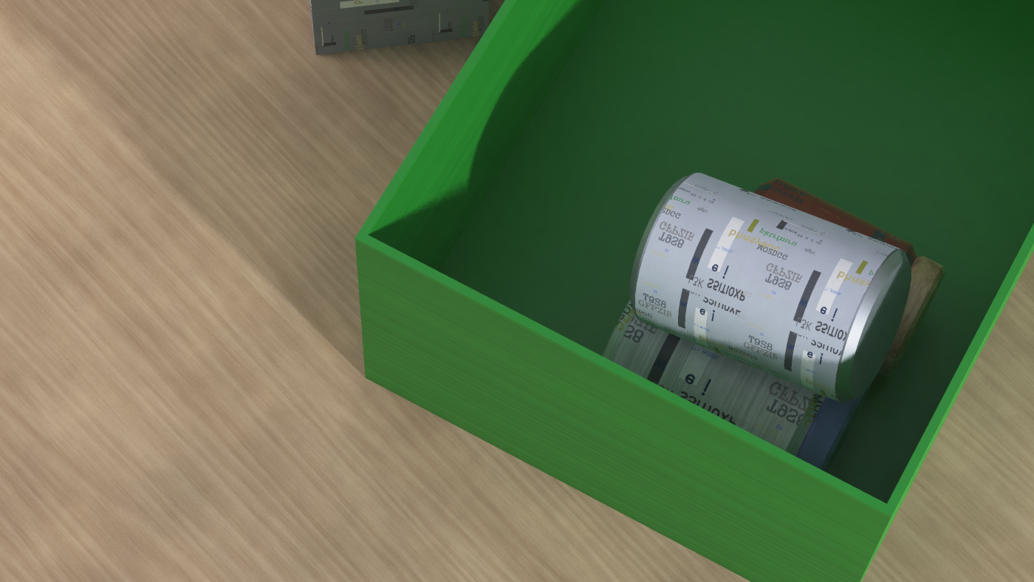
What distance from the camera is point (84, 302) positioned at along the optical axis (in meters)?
1.353

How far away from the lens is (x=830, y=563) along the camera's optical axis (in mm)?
1228

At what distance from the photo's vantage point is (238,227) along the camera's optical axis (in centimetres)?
137.1

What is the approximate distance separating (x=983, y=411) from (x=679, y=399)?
0.244 metres

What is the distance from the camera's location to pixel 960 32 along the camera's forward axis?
55.94 inches

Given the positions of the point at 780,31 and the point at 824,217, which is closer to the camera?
the point at 824,217

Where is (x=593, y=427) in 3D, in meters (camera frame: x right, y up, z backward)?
(0.035, -0.062, -1.234)

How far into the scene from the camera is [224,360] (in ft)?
4.406

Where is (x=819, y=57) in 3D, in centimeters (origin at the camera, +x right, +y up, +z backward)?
(15.7, 12.1, -141.3)

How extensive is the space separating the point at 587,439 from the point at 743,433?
4.60 inches

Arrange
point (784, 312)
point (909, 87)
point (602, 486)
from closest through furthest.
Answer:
point (784, 312) < point (602, 486) < point (909, 87)

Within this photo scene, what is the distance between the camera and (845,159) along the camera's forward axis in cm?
139.1

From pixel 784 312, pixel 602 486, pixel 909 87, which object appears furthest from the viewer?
pixel 909 87

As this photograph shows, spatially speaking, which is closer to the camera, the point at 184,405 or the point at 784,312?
the point at 784,312

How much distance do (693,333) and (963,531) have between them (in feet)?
0.620

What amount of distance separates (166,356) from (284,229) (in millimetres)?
89

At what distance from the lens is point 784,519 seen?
3.968 feet

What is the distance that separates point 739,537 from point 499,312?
17.6cm

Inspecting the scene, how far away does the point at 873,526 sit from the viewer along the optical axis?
3.812ft

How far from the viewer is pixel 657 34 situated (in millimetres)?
1416

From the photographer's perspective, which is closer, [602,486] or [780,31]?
[602,486]

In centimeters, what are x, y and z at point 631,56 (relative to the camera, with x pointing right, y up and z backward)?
(5.9, 12.2, -141.1)

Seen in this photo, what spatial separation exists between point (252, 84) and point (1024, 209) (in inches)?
15.75
